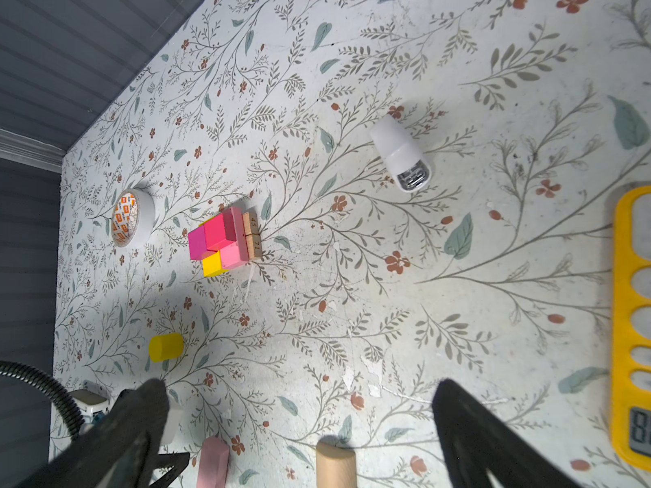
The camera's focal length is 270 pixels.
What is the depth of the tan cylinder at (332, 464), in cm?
22.8
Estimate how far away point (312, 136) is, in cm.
29.3
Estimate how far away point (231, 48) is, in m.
0.39
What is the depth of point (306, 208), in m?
0.29
